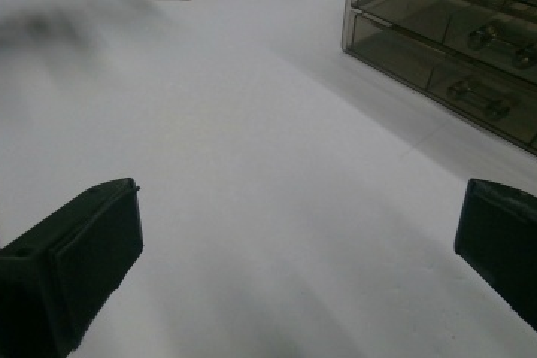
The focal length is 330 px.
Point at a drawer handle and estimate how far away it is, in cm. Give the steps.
Location: (494, 108)
Endpoints: (454, 84), (507, 113)
Span in the image = sqrt((507 - 454)**2 + (113 - 84)**2) = 60 px
Real span ~ 3.4 cm
Distance from the camera = focal length * real span / span in the image = 330 * 3.4 / 60 = 18.7 cm
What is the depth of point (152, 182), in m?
0.195
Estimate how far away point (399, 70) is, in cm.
23.4
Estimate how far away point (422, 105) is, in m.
0.224
